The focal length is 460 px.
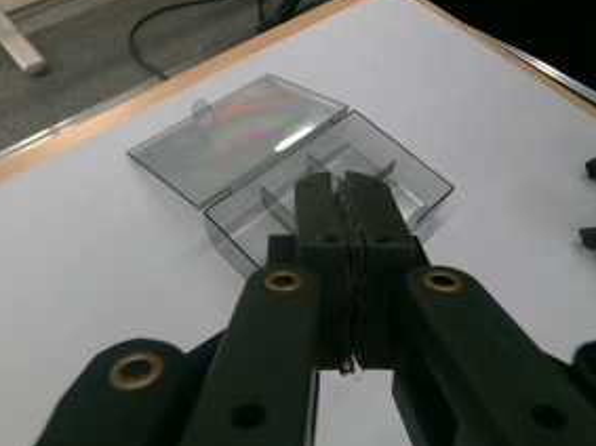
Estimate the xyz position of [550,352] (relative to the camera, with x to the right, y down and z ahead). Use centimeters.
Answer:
(21.1, 10.8, 37.4)

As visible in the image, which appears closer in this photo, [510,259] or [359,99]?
[510,259]

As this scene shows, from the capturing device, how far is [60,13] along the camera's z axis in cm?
155.7

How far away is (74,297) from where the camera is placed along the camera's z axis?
1.188 ft

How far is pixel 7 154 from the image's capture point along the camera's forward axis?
4.020 ft

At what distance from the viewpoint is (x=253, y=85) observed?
1.651ft

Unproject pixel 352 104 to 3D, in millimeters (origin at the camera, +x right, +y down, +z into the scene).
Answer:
(62, -133, 509)

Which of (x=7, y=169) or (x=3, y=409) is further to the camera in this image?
(x=7, y=169)

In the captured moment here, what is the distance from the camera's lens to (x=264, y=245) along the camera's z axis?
0.399 m

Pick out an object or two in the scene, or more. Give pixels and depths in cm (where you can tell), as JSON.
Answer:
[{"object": "box", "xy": [388, 177]}, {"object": "chain", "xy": [346, 369]}, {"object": "lid", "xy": [239, 137], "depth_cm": 44.0}]

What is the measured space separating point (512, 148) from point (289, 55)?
0.277 metres

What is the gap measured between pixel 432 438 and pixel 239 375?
0.035 meters

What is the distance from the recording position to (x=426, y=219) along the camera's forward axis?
0.407 m

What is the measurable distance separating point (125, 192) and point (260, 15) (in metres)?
1.428

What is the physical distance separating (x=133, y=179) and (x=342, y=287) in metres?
0.382

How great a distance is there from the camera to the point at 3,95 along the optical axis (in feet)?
4.387

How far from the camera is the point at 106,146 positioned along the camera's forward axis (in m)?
0.449

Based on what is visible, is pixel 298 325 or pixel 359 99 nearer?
pixel 298 325
